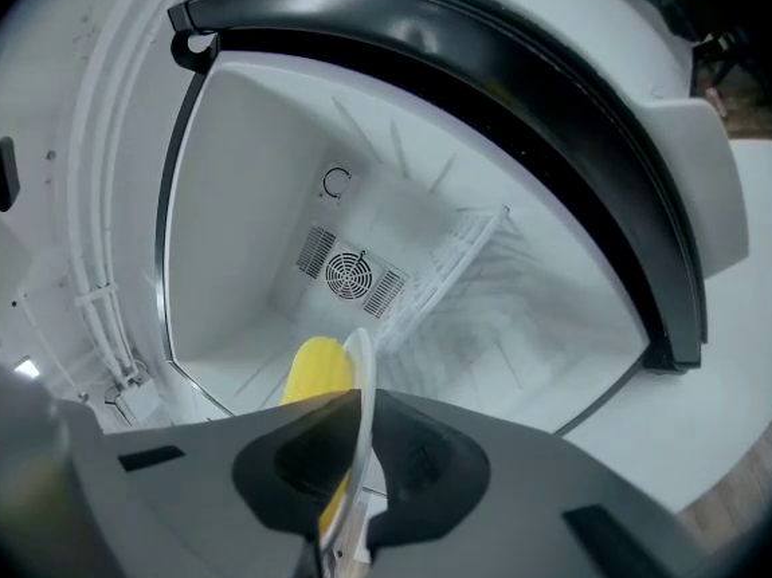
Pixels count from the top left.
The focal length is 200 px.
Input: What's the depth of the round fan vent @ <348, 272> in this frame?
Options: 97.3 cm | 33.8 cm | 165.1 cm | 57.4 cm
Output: 33.8 cm
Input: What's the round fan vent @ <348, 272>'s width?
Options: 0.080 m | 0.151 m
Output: 0.080 m
